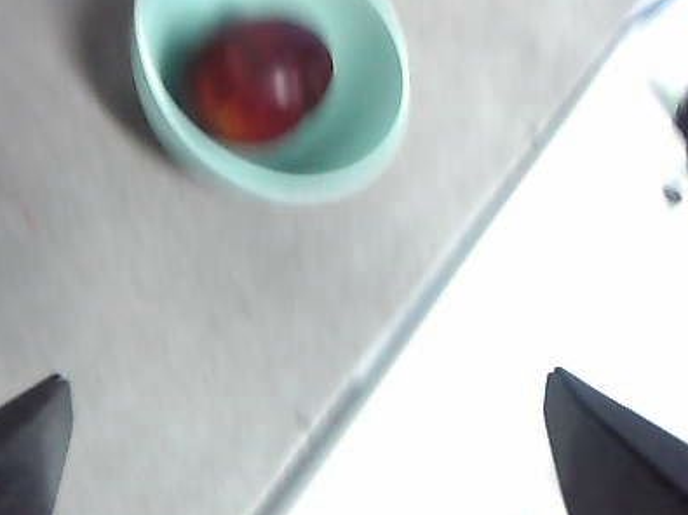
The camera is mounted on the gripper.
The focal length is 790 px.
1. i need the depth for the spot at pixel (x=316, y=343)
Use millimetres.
354 mm
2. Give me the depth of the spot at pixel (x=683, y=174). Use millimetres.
514 mm
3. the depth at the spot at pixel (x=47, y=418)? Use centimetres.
11.2 cm
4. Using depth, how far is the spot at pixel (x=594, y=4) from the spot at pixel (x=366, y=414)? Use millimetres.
316 mm
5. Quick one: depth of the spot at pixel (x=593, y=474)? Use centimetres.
10.7 cm
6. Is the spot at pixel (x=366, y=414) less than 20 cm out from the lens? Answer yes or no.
no
